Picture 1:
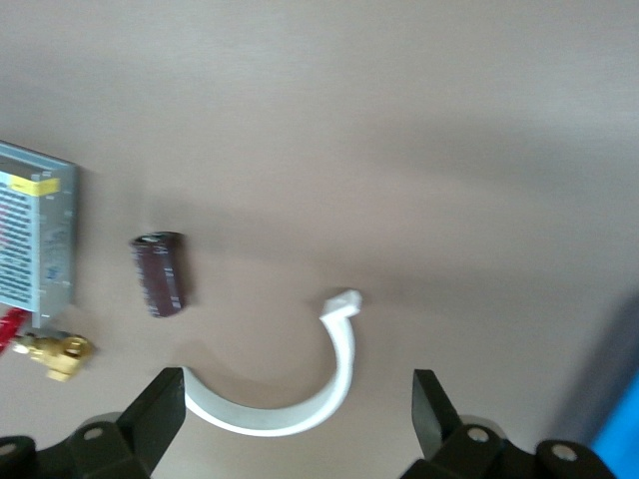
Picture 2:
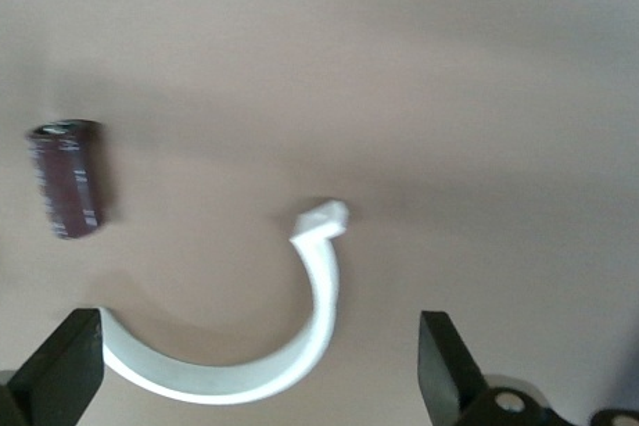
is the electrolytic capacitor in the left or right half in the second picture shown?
Left.
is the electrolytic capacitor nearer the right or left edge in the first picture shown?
Left.
